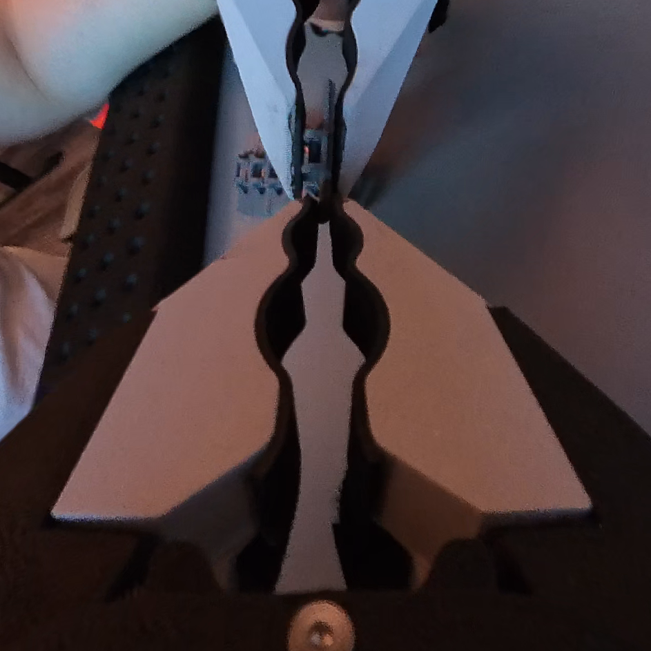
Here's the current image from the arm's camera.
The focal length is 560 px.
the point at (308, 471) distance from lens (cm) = 19.3
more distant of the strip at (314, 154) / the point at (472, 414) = strip at (314, 154)
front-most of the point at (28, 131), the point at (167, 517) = point at (167, 517)
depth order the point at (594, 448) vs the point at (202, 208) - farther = point at (202, 208)
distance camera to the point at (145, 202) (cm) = 28.2
